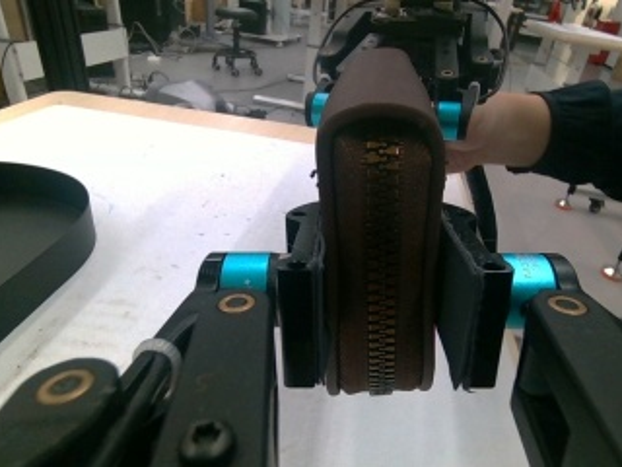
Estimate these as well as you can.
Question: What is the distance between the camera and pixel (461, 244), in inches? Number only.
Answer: 3.5

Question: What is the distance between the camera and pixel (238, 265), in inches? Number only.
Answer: 3.6

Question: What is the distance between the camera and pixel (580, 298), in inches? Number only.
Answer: 2.9

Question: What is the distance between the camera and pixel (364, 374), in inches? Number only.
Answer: 4.0

